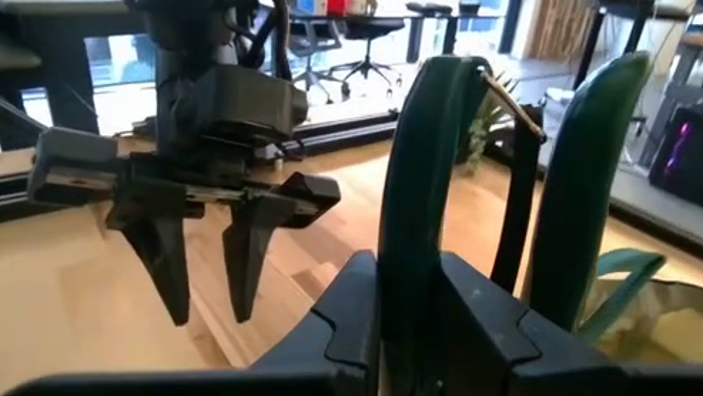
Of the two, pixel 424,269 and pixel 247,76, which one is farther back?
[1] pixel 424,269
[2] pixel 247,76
2
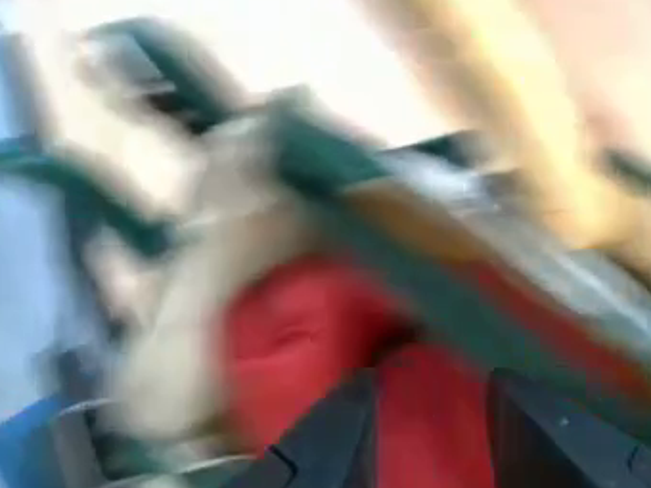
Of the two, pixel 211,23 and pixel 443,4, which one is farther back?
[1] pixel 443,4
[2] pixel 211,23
2
